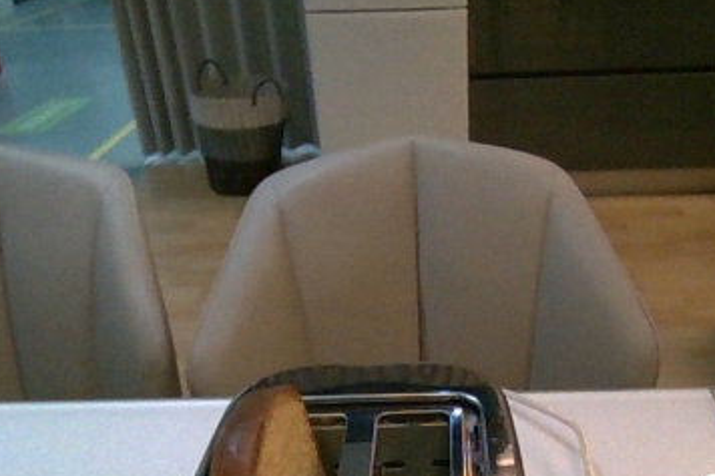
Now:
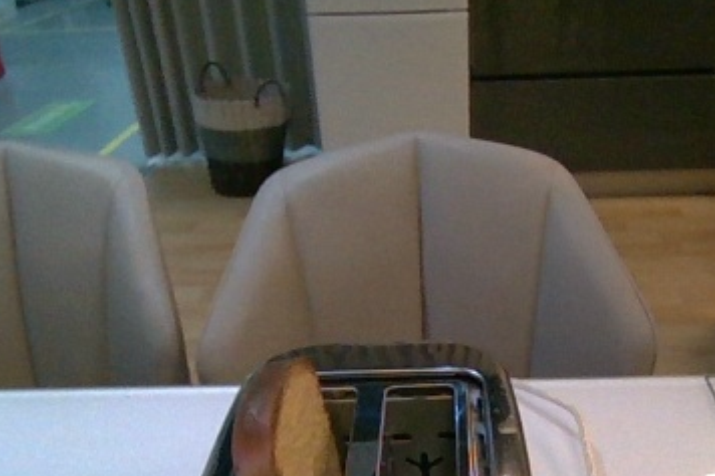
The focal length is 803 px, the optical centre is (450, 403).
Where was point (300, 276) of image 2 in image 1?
[294, 283]
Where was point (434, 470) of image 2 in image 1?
out of view
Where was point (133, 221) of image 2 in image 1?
[123, 227]
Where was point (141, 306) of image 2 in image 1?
[131, 314]
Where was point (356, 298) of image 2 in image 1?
[351, 306]
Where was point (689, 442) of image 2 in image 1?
[694, 458]
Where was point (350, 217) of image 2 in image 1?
[345, 223]
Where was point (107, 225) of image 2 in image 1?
[96, 231]
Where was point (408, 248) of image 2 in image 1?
[405, 254]
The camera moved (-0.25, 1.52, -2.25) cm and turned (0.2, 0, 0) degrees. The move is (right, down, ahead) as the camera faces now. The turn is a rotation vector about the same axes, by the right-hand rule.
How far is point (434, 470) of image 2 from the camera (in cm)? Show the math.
In image 1: out of view, so can't triangulate
Estimated depth ≈ 45.4 cm
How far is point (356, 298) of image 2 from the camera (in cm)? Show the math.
In image 1: (351, 306)
Lens distortion: small
Without the rotation = (351, 306) rotated by (-0.2, 0, 0) degrees = (351, 309)
Parallax in y = 309 - 298 = 11 px
Pixels from centre = 309 - 403 = -94 px
Depth = (focal length * move down - pixels from centre * move ahead) / parallax = (803 * 1.52 - (-94) * (-2.25)) / 11 = (1220.56 - 211.5) / 11 = 1009.06 / 11 = 91.7 cm
